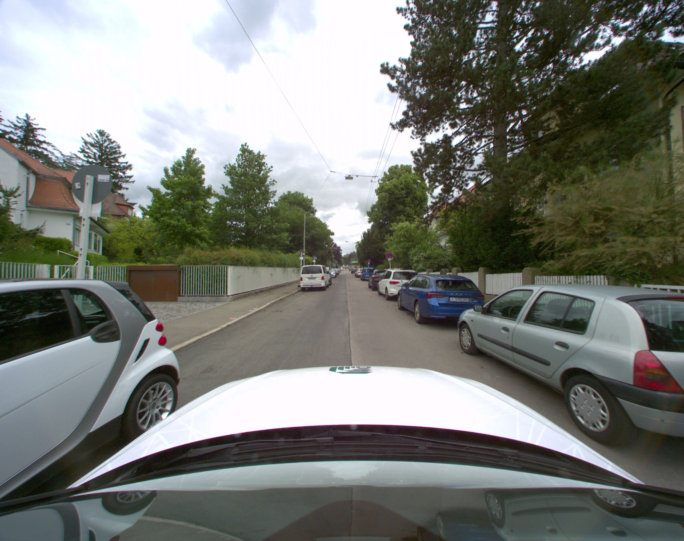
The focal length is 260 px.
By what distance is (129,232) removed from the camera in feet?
81.7

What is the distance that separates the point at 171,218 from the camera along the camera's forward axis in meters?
14.9

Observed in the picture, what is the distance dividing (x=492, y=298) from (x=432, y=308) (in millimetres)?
2621

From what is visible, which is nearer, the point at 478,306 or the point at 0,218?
the point at 478,306

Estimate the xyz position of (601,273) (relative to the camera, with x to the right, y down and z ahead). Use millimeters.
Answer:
(6026, 100, 6049)

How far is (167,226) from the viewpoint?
15273 millimetres

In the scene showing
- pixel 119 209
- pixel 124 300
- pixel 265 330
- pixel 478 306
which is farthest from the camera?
pixel 119 209

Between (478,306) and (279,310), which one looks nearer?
(478,306)

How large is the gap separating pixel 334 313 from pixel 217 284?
6.84 m

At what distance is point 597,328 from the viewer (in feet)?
8.11

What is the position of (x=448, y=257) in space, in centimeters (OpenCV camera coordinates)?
(800, -86, 2011)

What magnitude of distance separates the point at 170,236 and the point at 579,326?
725 inches

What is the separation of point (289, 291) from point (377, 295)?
21.0 ft

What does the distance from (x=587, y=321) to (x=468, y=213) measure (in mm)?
11076

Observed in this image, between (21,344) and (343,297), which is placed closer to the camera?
(21,344)

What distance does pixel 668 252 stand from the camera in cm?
491

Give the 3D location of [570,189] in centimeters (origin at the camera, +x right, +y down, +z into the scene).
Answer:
(676, -239, 775)

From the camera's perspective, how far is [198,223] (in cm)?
1576

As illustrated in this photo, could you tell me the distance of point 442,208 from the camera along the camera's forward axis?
47.1ft

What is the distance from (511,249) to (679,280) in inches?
182

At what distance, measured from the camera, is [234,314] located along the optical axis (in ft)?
29.9

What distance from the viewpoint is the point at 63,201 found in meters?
18.9

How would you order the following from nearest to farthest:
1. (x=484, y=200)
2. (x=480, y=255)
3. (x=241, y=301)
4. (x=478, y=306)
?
(x=478, y=306) < (x=484, y=200) < (x=480, y=255) < (x=241, y=301)
